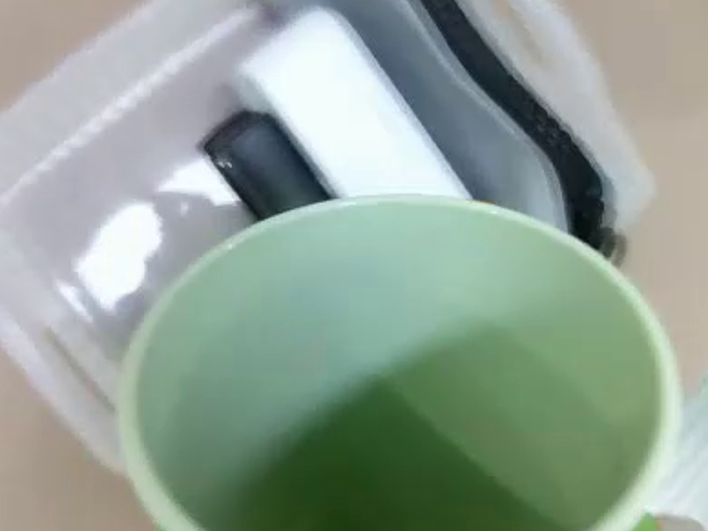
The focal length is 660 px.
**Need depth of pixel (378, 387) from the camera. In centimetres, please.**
~14.3 centimetres

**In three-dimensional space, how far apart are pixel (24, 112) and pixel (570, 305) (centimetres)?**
~23.2 centimetres

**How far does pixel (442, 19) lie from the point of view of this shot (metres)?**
~0.265 metres

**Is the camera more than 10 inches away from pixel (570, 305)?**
no

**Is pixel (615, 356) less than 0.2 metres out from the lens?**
yes

